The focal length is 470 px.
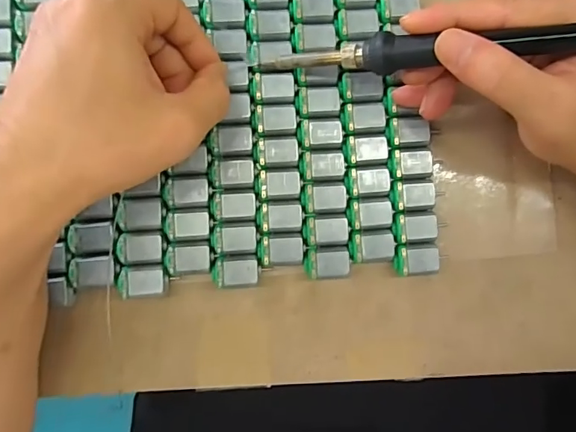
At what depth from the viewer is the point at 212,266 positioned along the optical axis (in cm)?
28.1

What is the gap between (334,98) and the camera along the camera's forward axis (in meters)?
0.277

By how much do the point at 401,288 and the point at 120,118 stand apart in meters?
0.190

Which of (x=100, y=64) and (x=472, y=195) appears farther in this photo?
(x=472, y=195)

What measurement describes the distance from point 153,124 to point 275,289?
0.444 ft

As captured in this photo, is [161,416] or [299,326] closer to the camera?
[299,326]

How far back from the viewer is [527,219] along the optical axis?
0.961ft

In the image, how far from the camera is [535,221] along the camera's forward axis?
292 millimetres

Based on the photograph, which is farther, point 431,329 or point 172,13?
point 431,329

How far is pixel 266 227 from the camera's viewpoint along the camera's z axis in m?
0.279

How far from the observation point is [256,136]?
279mm

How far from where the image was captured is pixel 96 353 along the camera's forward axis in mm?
297

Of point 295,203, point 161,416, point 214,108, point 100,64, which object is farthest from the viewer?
point 161,416

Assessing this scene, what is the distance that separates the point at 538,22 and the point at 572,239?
0.151 meters

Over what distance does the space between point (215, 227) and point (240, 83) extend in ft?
0.286

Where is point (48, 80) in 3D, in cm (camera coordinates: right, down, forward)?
(-9.7, -5.6, 19.5)

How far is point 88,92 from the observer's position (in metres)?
0.193

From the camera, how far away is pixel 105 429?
1.860 ft

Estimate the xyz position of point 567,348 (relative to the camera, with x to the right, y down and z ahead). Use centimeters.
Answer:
(17.8, 8.5, 29.3)

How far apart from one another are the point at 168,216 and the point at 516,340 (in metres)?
0.227

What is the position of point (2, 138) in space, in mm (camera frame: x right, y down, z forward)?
(-116, -32, 199)

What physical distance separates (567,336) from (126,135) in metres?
0.286

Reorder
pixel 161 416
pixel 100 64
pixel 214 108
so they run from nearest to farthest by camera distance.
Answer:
pixel 100 64 → pixel 214 108 → pixel 161 416
